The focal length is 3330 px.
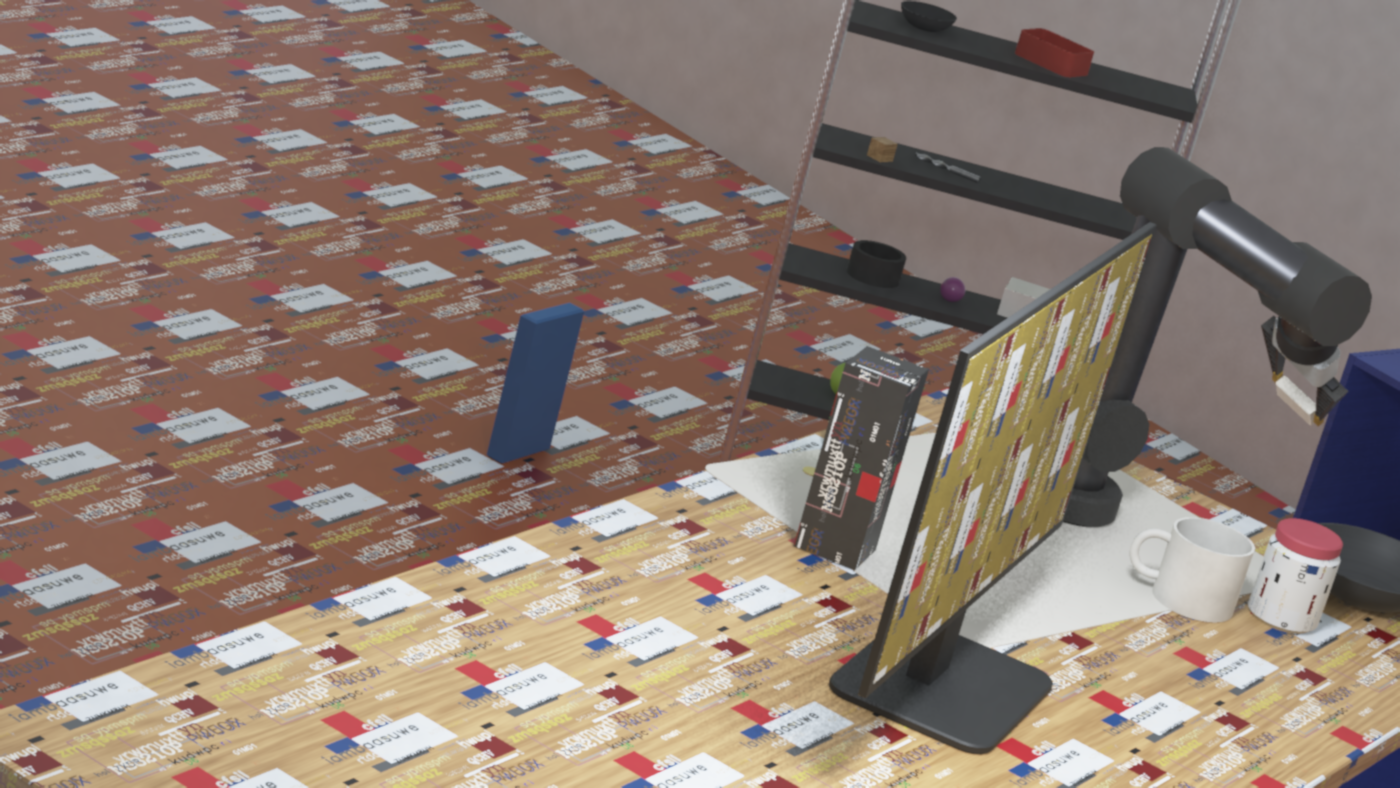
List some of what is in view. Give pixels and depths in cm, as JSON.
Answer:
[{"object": "box", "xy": [860, 457], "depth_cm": 338.6}, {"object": "jar", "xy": [1296, 576], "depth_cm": 352.5}]

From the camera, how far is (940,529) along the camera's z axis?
296.2 cm

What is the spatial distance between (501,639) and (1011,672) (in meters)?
0.524

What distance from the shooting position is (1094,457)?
364.9 cm

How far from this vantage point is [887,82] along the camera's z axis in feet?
23.823

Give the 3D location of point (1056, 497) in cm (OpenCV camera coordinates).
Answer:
(35.8, 10.4, 335.0)

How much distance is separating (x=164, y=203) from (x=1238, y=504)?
2.170 metres

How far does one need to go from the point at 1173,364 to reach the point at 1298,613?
3.196m

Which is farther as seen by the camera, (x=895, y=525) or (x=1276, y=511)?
(x=1276, y=511)

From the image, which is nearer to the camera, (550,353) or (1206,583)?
(1206,583)

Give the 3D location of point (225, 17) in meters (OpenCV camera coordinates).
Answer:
(-1.099, -0.872, 7.721)

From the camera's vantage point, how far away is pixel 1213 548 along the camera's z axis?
11.758 ft

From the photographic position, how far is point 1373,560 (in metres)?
3.755

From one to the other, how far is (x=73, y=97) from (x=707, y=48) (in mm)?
1527

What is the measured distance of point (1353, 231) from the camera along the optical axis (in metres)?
6.350

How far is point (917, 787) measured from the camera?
301.7cm

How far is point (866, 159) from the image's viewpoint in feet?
18.195

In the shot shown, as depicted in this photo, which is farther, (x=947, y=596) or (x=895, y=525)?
(x=895, y=525)
